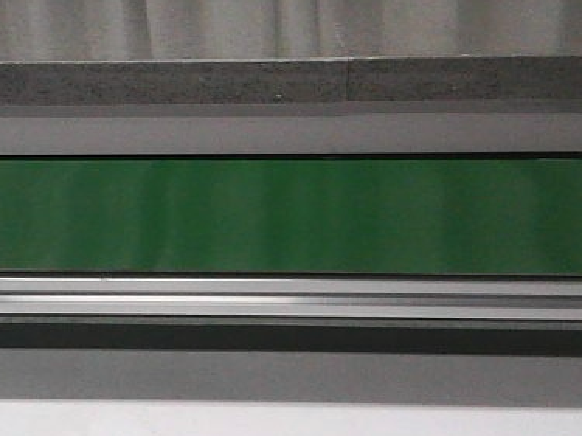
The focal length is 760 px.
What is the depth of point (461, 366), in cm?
40.0
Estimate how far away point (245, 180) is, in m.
0.460
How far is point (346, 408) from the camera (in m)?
0.371
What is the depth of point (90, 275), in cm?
36.2
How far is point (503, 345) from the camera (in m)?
0.417
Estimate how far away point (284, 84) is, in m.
0.649
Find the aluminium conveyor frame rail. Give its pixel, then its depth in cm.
(343, 298), 36.0 cm
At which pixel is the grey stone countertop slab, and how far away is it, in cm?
(44, 38), 129.0 cm
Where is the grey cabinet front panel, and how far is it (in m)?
(384, 129), 0.679 m
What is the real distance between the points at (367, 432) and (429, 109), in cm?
39.2
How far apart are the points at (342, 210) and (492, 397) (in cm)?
12.3
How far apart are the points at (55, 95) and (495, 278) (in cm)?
43.5
